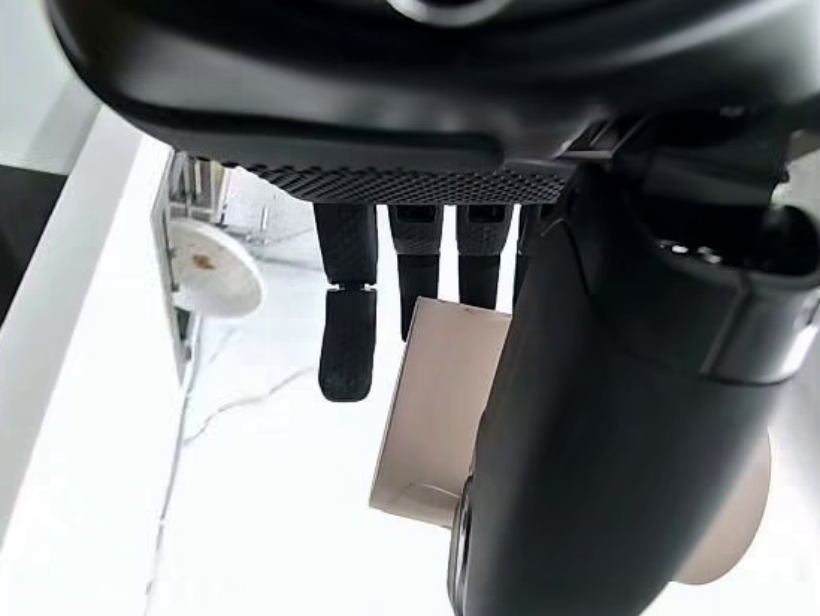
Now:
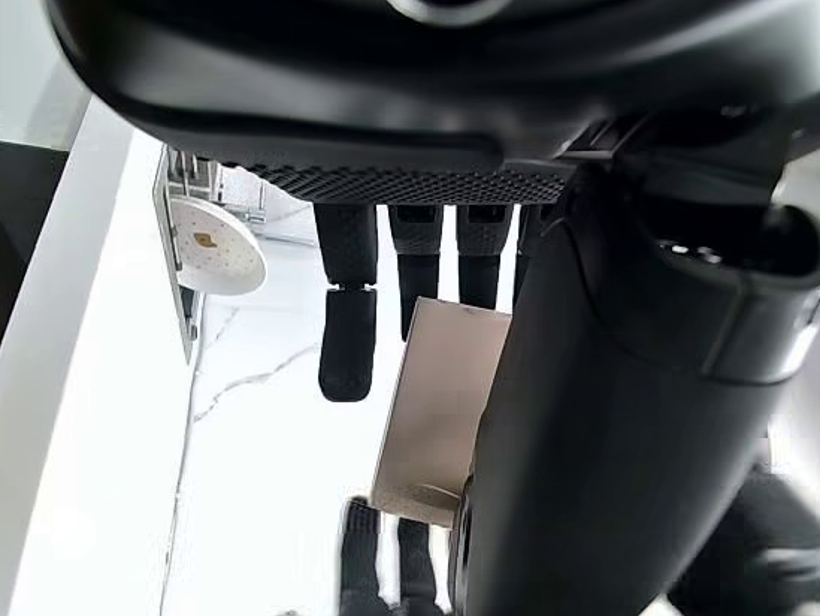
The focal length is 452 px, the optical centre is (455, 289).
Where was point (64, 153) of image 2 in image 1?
[63, 176]
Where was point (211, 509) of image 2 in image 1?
[198, 536]
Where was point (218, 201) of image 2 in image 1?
[220, 222]
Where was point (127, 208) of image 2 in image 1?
[124, 233]
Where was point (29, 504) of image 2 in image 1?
[6, 541]
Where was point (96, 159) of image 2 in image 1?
[95, 184]
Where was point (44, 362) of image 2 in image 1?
[29, 392]
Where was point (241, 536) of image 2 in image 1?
[227, 565]
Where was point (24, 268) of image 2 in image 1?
[16, 293]
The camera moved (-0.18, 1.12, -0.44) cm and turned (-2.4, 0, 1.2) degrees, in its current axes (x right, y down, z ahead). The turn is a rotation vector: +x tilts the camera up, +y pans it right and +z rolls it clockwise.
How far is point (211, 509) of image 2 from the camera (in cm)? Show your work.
In image 1: (198, 536)
Lens distortion: small
Without the rotation = (198, 536) rotated by (2.4, 0, -1.2) degrees = (209, 517)
Shift in y = 517 - 509 = 8 px, too small to triangulate
Estimated depth: about 72.3 cm
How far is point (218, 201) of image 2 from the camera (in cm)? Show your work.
In image 1: (220, 222)
Lens distortion: small
Without the rotation = (220, 222) rotated by (2.4, 0, -1.2) degrees = (217, 208)
Shift in y = 208 - 201 = 7 px, too small to triangulate
Estimated depth: about 59.1 cm
